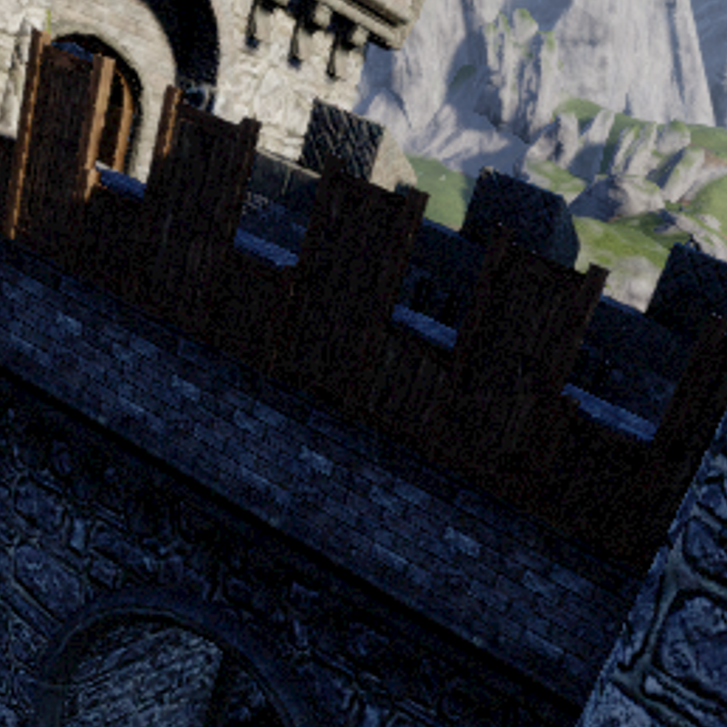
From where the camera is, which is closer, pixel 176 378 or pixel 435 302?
pixel 176 378

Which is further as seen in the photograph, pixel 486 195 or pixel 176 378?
pixel 486 195

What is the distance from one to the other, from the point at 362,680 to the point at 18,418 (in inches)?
223

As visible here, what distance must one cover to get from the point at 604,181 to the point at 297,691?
73.3 m

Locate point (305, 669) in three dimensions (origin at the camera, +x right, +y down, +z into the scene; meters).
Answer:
(-0.70, 3.68, 10.51)

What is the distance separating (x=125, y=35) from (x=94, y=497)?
657cm

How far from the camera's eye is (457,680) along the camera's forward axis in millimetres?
9350

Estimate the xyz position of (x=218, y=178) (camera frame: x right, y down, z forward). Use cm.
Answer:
(-136, -170, 1004)

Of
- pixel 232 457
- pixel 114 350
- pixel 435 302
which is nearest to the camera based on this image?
pixel 232 457

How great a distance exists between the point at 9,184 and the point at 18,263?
936mm

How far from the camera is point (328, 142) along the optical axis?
1480 centimetres

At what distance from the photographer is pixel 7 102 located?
12.6 metres

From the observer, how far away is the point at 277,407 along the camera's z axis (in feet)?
32.8

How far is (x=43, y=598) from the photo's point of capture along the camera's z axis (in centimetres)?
1300

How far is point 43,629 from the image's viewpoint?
1304cm

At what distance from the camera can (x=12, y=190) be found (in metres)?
11.6

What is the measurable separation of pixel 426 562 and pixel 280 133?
9.58 m

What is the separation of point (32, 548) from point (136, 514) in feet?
7.51

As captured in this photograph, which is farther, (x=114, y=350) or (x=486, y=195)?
(x=486, y=195)

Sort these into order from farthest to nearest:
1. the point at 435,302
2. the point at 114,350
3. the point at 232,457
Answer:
the point at 435,302, the point at 114,350, the point at 232,457

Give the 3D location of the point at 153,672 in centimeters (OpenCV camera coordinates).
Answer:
(-344, 514, 1480)

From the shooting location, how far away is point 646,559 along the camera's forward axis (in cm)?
746

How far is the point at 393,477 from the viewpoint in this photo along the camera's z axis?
9215 mm
